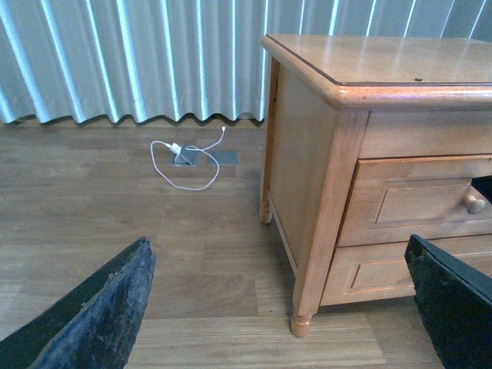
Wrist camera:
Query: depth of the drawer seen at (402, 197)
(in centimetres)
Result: 43.1
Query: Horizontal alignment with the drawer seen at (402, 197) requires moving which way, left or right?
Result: right
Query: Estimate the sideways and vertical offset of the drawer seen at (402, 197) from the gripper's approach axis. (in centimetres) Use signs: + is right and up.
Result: (21.3, -15.7)
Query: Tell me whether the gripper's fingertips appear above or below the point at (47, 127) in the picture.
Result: below
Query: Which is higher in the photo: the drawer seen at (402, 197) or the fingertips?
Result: the drawer seen at (402, 197)
